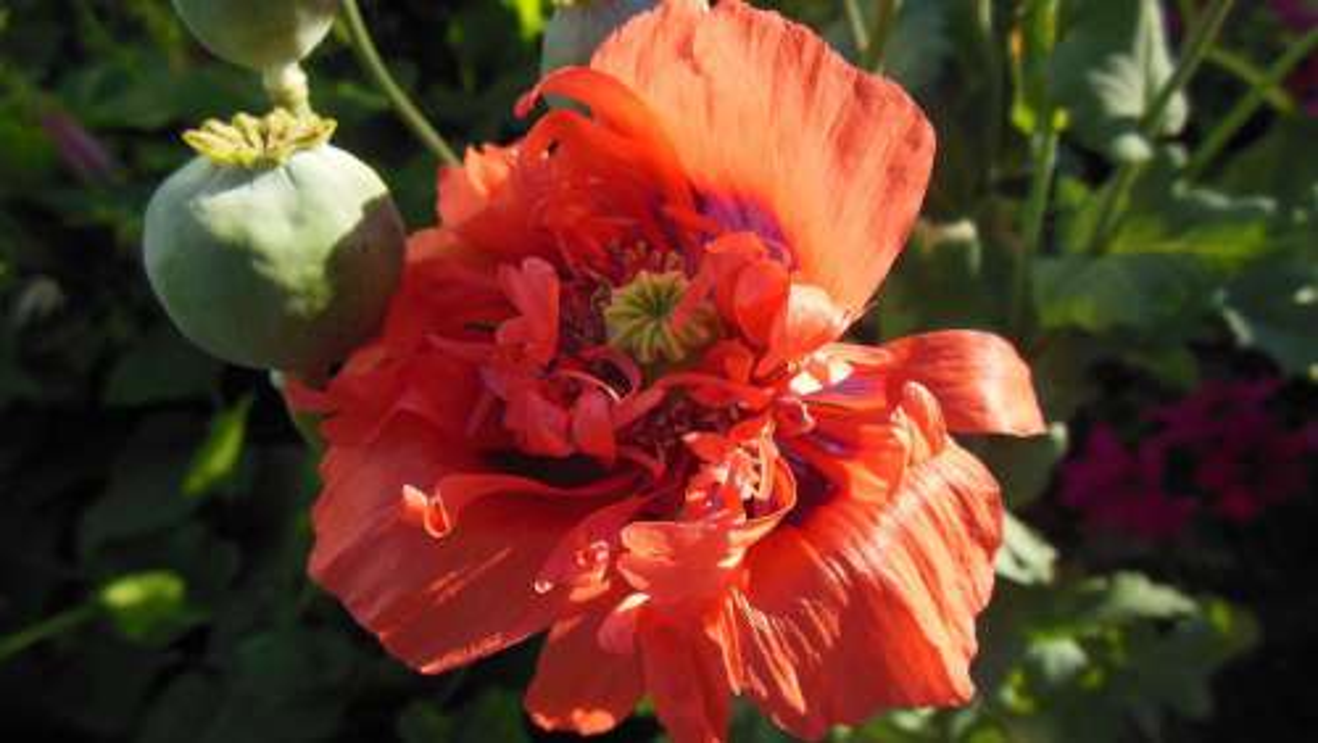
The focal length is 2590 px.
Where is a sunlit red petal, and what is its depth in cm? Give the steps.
Pixel: (950, 378)
Edges: (831, 354), (1034, 396)
Span in pixels = sqrt((1034 - 831)**2 + (396 - 354)**2) = 207 px
Real span ~ 3.1 cm
Distance = focal length * real span / span in pixels = 2590 * 3.1 / 207 = 38.8 cm
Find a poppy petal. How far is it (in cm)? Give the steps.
Pixel: (425, 567)
Edges: (322, 496), (552, 615)
Span in pixels = sqrt((552 - 322)**2 + (615 - 496)**2) = 259 px
Real span ~ 3.8 cm
Distance = focal length * real span / span in pixels = 2590 * 3.8 / 259 = 38.0 cm
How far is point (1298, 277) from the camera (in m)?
0.509
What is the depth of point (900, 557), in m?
0.369
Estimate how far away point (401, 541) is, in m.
0.387
